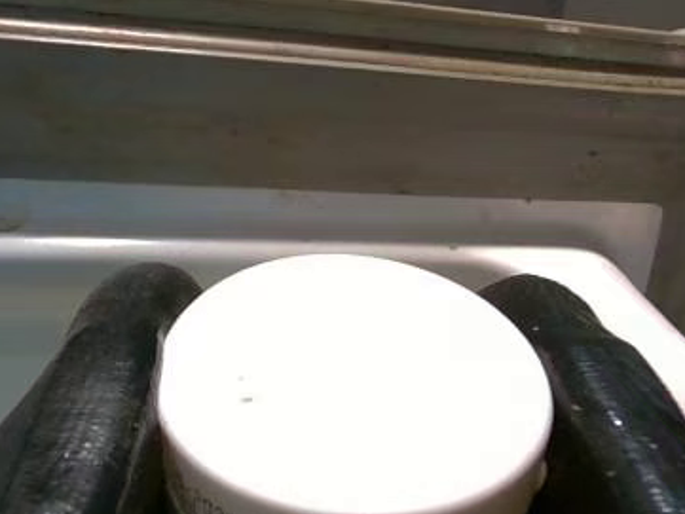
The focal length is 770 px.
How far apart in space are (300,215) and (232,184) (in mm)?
20

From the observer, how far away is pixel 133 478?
60 millimetres

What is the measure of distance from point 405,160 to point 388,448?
0.142 m

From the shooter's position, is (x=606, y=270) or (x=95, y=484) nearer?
(x=95, y=484)

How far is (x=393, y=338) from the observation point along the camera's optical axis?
7.3 cm

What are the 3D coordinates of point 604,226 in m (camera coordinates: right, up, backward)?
(0.077, 0.009, -0.234)

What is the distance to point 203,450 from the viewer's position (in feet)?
0.199

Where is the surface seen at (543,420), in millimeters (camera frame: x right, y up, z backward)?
(17, -14, -67)

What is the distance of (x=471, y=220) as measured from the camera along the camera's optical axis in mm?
212

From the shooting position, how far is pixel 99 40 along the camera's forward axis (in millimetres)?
174

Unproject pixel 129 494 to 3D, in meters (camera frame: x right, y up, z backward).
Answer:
(-0.017, -0.019, -0.059)

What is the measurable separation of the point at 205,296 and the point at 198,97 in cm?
10.5

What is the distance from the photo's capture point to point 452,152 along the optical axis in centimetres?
20.2

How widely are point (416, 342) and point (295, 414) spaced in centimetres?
1.5

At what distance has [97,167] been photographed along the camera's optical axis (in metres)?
0.164

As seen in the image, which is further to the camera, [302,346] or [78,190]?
[78,190]

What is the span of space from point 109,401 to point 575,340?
0.045m

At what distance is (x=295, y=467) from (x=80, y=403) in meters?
0.019

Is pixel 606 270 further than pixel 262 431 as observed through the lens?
Yes

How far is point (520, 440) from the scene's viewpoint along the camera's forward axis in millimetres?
65

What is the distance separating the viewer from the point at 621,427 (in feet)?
0.219
